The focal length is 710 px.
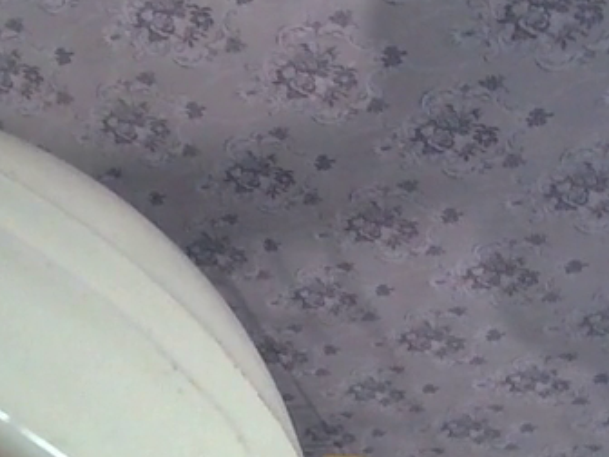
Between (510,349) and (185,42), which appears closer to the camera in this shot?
(185,42)

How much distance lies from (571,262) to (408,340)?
0.140 meters

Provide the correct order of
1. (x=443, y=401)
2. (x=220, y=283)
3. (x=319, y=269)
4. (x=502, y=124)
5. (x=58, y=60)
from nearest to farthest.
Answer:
(x=502, y=124) → (x=58, y=60) → (x=319, y=269) → (x=220, y=283) → (x=443, y=401)

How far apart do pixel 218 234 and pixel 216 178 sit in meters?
0.052

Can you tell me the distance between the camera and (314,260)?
0.507m

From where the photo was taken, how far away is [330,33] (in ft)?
1.273

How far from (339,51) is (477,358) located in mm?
267

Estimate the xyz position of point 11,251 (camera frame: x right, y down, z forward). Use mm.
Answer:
(-25, 2, 60)

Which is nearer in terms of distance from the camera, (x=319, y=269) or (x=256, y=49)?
(x=256, y=49)

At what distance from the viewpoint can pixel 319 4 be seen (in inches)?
14.88

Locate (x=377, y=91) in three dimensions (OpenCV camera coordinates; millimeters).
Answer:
(41, -78, 405)

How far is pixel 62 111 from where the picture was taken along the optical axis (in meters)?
0.465

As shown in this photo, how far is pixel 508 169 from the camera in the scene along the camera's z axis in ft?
1.382

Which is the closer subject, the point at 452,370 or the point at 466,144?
the point at 466,144

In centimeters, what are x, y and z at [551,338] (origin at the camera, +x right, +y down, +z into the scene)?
(17.5, 7.8, 50.6)

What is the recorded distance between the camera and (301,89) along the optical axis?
415mm

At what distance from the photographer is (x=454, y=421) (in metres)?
0.599

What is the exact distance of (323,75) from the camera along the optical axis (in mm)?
405

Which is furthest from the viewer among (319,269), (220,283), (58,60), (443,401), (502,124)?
(443,401)

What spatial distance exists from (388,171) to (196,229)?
0.501 ft

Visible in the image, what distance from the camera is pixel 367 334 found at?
549 millimetres

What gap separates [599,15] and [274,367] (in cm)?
37.6

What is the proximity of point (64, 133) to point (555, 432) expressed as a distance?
1.455 ft
